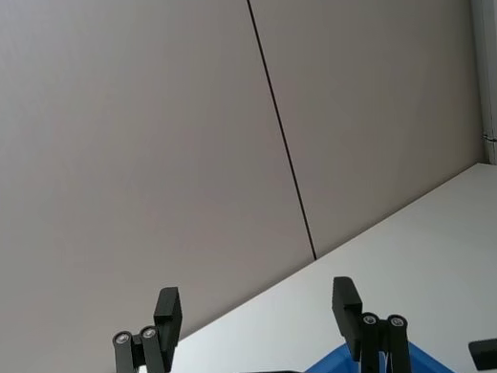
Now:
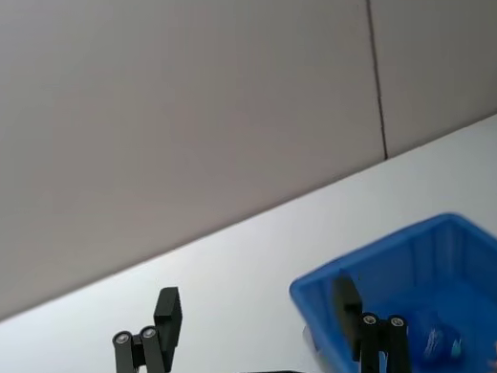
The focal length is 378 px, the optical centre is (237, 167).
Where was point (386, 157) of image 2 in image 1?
[315, 257]
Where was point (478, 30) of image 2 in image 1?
[378, 133]
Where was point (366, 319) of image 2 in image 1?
on the gripper
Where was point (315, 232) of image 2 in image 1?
[252, 353]
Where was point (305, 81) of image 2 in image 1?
[227, 193]
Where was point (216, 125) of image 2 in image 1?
[139, 246]
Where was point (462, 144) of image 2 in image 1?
[382, 238]
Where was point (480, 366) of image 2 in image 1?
out of view
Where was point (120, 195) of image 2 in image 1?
[31, 336]
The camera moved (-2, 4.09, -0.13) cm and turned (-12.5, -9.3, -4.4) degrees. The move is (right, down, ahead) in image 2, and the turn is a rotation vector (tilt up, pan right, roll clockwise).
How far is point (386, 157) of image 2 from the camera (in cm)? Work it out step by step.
Same point in image 1: (315, 257)
Lens distortion: small
Corrected for the turn = (315, 257) rotated by (12.5, 9.3, 4.4) degrees = (374, 183)
Disparity in y = 183 − 157 = 26 px
Pixels from centre = 183 − 167 = 16 px
Depth = (focal length × move down − pixels from centre × move ahead) / disparity = (378 × 4.09 − 16 × (-0.13)) / 26 = (1546.02 − (-2.08)) / 26 = 1548.1 / 26 = 59.5 cm
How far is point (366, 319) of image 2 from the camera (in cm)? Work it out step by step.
Same point in image 1: it moves with the camera, so can't triangulate
Depth ≈ 15.7 cm
